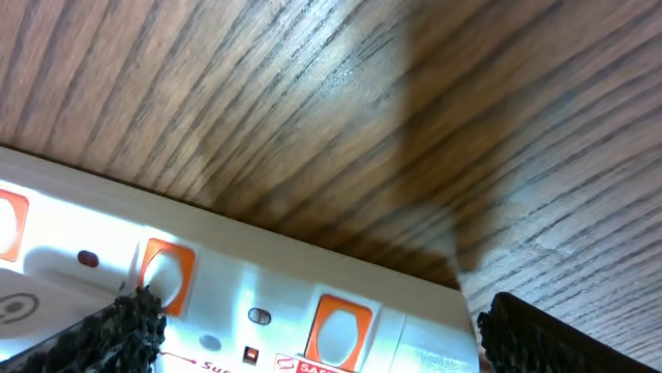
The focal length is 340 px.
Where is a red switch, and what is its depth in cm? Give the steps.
Pixel: (336, 331)
Edge pixels: (313, 325), (364, 340)
Span in pixels = √((364 - 313)² + (340 - 325)²) = 53 px
True span ≈ 1.5 cm
Depth = focal length × true span / span in pixels = 340 × 1.5 / 53 = 9.6 cm
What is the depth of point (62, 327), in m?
0.080
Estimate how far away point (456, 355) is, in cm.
9.6
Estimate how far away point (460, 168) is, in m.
0.094
